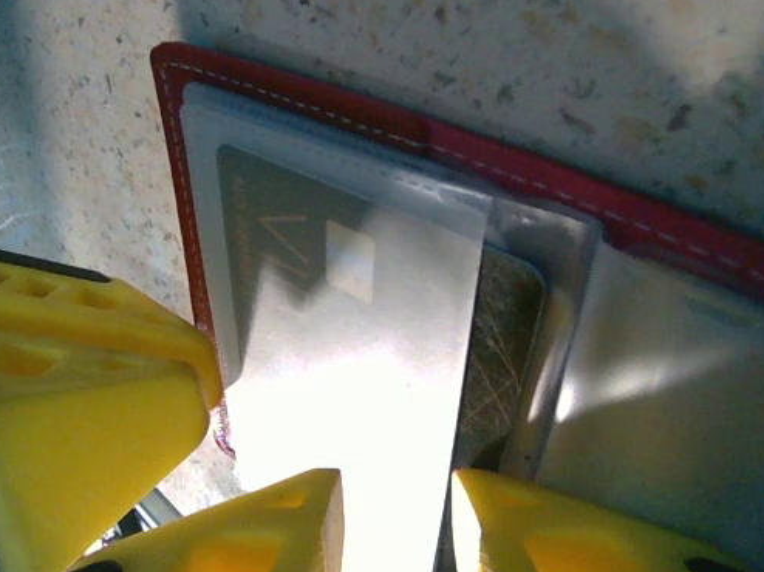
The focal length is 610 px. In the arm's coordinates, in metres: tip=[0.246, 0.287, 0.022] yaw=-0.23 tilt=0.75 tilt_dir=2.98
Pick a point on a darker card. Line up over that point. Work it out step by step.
Darker card: at (512, 345)
Where the gripper would land: (425, 475)
Error right in the image ≈ 0.013 m
Error up in the image ≈ 0.032 m
Image right, in the arm's axes = (cos(yaw), sin(yaw)) = (cos(-0.23), sin(-0.23)) = (0.974, -0.228)
Image up, in the arm's axes = (-sin(yaw), cos(yaw)) = (0.228, 0.974)
Move = error right × image right + error up × image up = 0.013 × (0.974, -0.228) + 0.032 × (0.228, 0.974) = (0.020, 0.028) m
Goal = tip + move = (0.246, 0.287) + (0.020, 0.028) = (0.266, 0.315) m
Length of the move = √(0.020² + 0.028²) = 0.034 m
Lined up before the move (within 0.02 m)? 0.034 ≥ 0.02, so no
